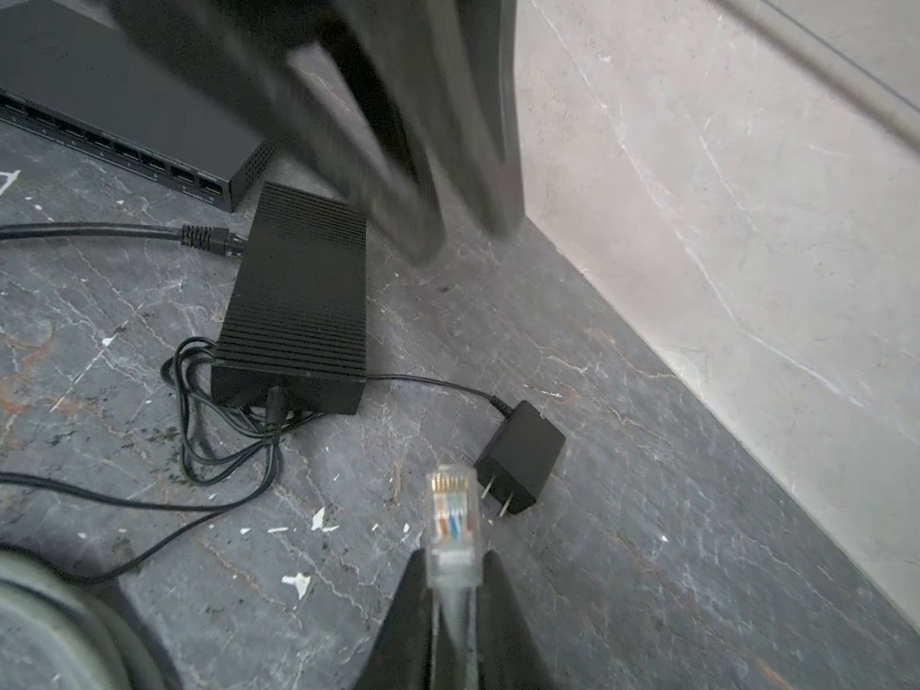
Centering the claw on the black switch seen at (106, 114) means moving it 20.4 cm left and 9.9 cm up.
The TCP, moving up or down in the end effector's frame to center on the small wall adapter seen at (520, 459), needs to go 6.1 cm down.
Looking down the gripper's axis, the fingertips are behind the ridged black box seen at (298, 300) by 13.1 cm.
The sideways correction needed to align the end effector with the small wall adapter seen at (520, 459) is 3.7 cm right.
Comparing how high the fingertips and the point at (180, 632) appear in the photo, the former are higher.
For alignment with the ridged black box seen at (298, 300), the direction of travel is left.
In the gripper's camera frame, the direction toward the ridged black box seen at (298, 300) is up.
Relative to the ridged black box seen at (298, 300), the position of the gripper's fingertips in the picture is lower.
